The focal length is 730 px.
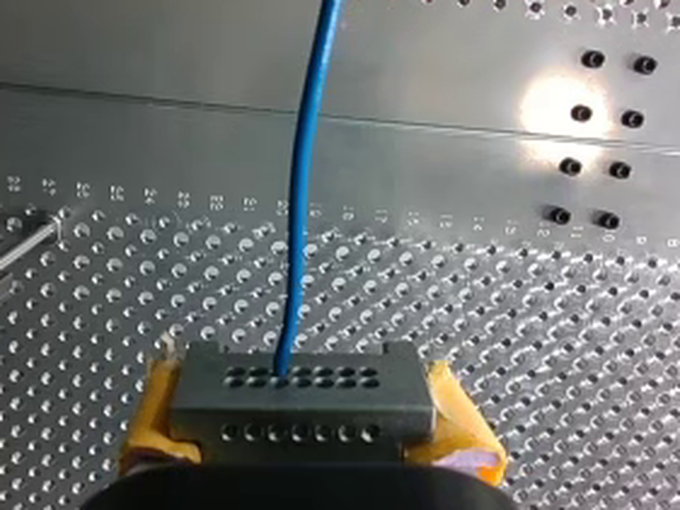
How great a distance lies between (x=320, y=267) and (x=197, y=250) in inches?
3.02

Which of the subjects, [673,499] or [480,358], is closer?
[480,358]

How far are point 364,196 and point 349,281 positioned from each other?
5.4 centimetres

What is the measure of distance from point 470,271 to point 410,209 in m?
0.056

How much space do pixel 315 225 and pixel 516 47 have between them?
152 mm

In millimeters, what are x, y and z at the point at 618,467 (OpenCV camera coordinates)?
(188, 144, 503)

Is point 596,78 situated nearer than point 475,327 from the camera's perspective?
Yes

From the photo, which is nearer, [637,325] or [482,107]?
[482,107]

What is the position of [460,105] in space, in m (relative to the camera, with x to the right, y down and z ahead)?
(0.069, -0.086, 0.430)

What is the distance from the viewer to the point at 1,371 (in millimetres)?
453

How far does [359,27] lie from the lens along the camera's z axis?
41.4 centimetres

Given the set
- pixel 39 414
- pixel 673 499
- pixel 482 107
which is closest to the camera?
pixel 482 107

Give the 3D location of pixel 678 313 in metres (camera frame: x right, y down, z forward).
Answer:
(0.213, 0.037, 0.475)

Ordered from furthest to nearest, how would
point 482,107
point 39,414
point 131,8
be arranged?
point 39,414 > point 482,107 > point 131,8

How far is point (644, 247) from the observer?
0.462 m

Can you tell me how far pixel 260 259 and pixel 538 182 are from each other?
17.3 centimetres

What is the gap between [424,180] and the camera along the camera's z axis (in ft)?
1.445

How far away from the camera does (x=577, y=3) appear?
42.0 centimetres

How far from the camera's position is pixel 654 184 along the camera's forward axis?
0.451 metres

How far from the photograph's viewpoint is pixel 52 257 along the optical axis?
44.0 cm

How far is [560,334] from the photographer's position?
0.476 meters

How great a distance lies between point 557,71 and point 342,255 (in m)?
0.162

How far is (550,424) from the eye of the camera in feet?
1.611
